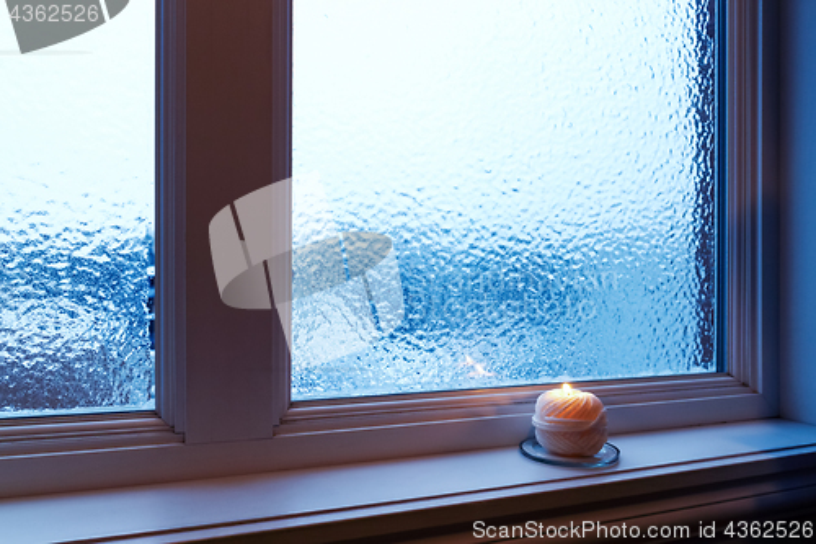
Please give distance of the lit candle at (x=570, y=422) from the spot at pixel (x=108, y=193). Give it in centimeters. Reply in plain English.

The Euclidean distance from the lit candle at (x=570, y=422) to the spot at pixel (x=108, y=193) measures 50.6 centimeters.

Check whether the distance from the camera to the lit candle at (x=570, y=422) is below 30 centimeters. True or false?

False.

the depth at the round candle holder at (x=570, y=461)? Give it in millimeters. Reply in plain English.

In camera coordinates, the round candle holder at (x=570, y=461) has a depth of 663 millimeters.

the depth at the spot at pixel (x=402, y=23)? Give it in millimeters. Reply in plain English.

Measured from the camera, the spot at pixel (x=402, y=23) is 717 millimeters away.

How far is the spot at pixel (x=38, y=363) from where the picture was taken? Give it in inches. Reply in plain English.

In camera coordinates, the spot at pixel (x=38, y=363) has a depth of 23.7 inches.

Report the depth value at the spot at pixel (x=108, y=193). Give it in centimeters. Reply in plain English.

Seen from the camera, the spot at pixel (x=108, y=193) lies at a depth of 62.0 centimeters.

